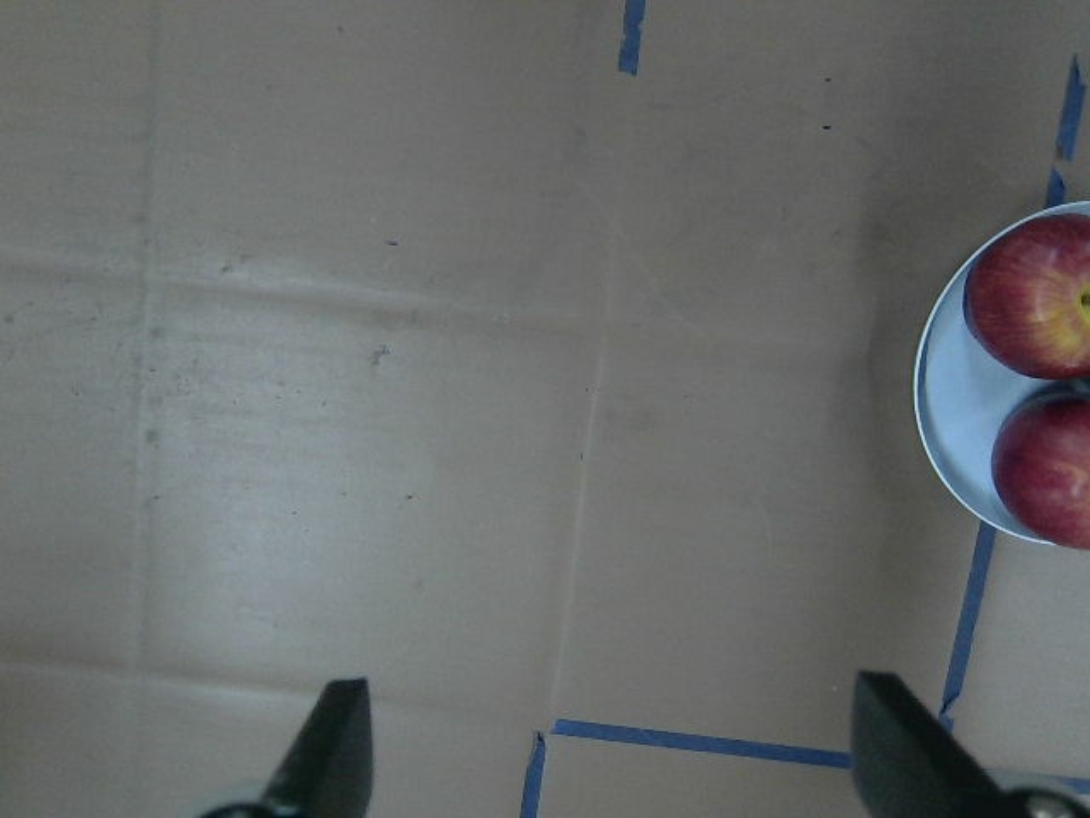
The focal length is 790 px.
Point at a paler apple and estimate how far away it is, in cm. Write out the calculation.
Location: (1027, 285)
Endpoints: (1026, 222), (1026, 374)
Size in the image = 374 - 222 = 152 px
True size: about 7.1 cm
Depth = focal length * true size / size in the image = 790 * 7.1 / 152 = 36.9 cm
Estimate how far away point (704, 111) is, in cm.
41.5
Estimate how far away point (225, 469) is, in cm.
44.6
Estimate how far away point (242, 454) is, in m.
0.445
